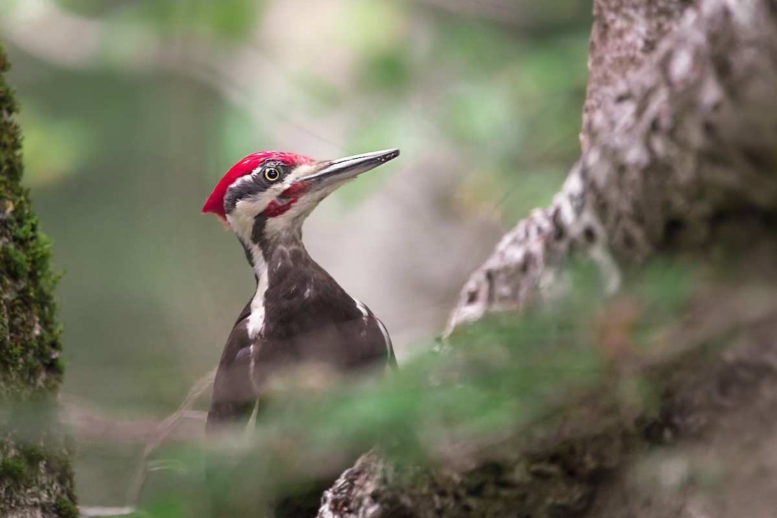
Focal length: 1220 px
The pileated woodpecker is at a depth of 25.1 inches.
